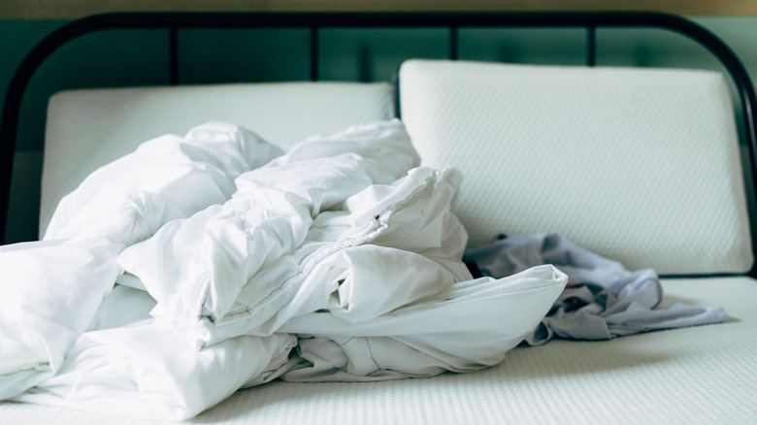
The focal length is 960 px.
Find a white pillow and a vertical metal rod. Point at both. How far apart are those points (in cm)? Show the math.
White pillow: at (182, 111), depth ≈ 165.1 cm
Vertical metal rod: at (173, 55), depth ≈ 180.0 cm
Difference in the image plane ≈ 12.9 cm
Depth difference = 180.0 − 165.1 = 14.9 cm
Distance = √(difference in the image plane² + depth difference²) = √(12.9² + 14.9²) = 19.7 cm
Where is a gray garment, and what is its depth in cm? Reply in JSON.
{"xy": [589, 290], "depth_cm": 142.6}
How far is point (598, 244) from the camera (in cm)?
161.2
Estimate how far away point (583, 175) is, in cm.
161.7
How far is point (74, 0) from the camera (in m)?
1.840
